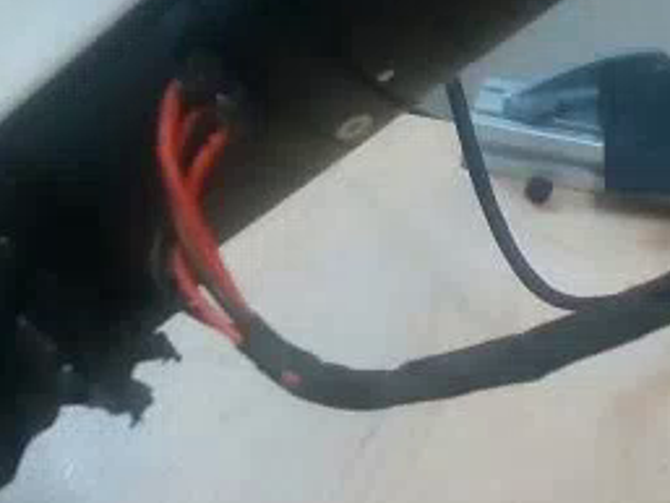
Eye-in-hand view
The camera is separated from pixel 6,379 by 26.8cm.
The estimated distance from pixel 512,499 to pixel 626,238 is 15.5cm.
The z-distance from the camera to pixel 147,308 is 27.7cm.
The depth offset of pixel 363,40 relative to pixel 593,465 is -23.2cm.
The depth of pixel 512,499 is 46.5cm.
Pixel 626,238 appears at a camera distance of 59.1cm.
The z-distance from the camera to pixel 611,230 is 59.3cm.
